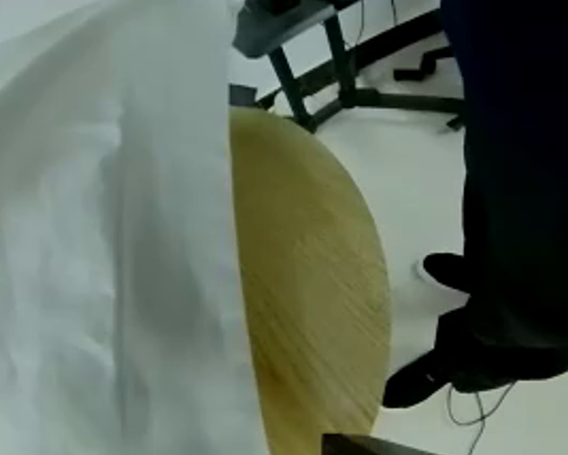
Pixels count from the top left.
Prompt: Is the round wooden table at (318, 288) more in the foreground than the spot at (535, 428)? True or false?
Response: true

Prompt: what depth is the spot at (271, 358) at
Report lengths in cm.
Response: Depth: 24 cm.

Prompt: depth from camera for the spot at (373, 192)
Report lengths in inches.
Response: Close to 42 in.

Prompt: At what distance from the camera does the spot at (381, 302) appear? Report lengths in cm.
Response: 24 cm or so.

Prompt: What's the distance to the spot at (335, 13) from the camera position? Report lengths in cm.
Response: That's 64 cm.

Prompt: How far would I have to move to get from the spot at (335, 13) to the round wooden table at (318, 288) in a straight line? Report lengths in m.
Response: My estimate is 0.64 m.

